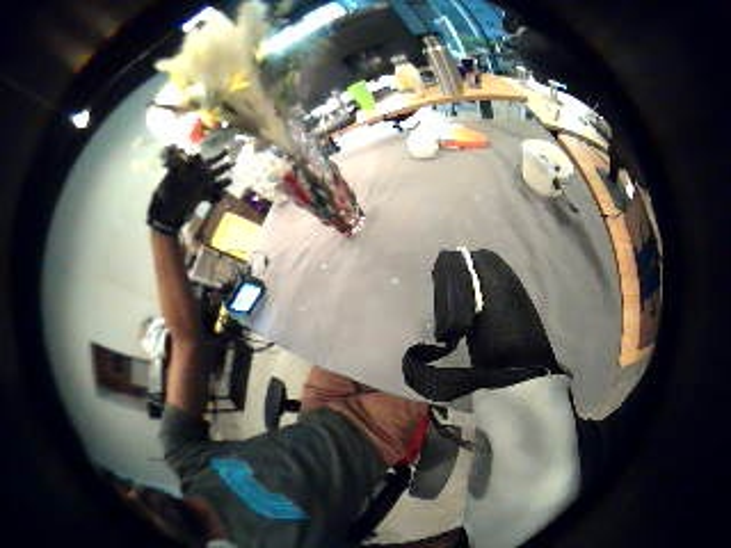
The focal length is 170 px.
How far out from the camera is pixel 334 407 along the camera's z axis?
0.461 meters

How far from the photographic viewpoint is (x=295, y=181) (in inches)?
10.69

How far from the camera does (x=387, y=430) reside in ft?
1.258

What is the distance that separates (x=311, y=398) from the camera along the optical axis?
525 mm

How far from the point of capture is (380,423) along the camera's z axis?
0.398m

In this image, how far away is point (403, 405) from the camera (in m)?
0.416

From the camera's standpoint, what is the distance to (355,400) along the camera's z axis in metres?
0.467

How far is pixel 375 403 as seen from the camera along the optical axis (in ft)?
1.444
